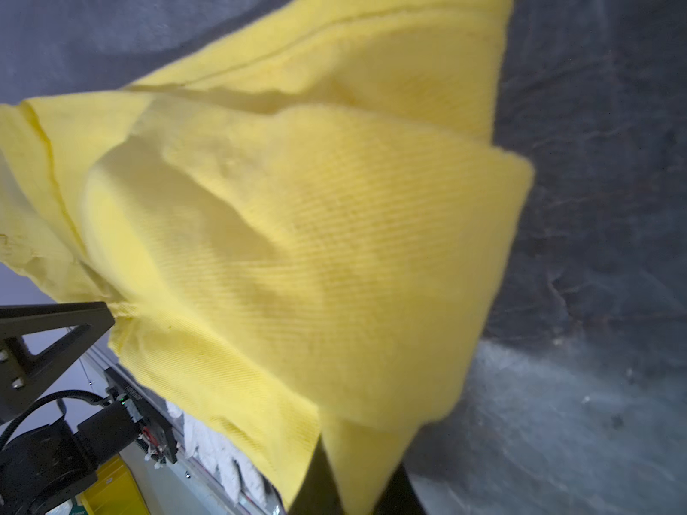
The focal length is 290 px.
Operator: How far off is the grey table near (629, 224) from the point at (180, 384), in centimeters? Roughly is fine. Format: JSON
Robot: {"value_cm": 24}
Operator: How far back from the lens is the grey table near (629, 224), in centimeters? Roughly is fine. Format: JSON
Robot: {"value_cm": 7}
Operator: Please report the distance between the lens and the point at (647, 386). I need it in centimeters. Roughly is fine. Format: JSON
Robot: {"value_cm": 8}
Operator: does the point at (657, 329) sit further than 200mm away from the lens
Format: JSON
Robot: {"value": false}
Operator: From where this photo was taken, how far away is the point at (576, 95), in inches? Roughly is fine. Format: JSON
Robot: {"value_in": 3}
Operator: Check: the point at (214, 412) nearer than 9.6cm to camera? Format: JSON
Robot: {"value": false}
